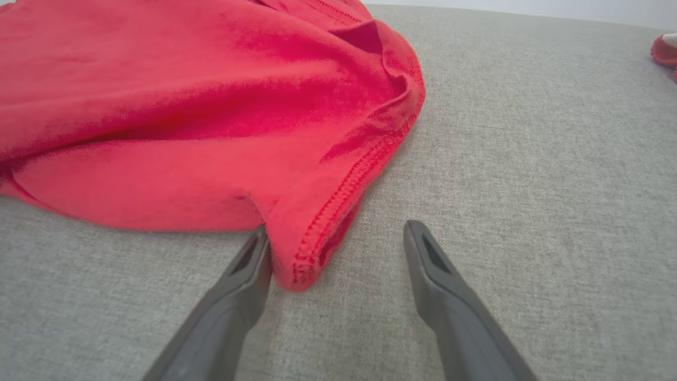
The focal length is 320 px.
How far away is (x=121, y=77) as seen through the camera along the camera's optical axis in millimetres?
198

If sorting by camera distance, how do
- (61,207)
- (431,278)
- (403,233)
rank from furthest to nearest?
(61,207) > (403,233) > (431,278)

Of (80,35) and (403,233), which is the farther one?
(80,35)

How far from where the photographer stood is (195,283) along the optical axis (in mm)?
107

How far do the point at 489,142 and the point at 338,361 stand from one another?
12.0cm

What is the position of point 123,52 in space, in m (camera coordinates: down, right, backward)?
(-0.089, -0.139, -0.216)

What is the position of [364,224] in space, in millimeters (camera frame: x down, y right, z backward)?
(13, 10, -121)

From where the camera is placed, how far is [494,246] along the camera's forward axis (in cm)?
11.3

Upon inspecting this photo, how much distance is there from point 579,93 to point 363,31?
0.435ft

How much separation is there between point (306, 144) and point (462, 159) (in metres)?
0.07

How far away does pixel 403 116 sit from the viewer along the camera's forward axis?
0.14 meters

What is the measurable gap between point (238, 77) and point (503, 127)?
13.2cm

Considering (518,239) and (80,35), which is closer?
(518,239)

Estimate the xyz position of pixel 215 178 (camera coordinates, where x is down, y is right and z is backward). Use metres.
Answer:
(-0.005, -0.049, -0.130)

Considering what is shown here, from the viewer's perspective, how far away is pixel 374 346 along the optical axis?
0.09 metres

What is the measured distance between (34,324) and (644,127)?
0.929 feet

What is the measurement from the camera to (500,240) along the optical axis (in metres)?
0.11

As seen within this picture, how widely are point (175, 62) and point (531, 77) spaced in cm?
22.0

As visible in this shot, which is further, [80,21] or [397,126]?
[80,21]

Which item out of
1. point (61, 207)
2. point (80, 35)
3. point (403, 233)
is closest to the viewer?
point (403, 233)

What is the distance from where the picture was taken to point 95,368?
0.299ft

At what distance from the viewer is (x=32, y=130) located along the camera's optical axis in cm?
13.9

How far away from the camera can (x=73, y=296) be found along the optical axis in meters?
0.11
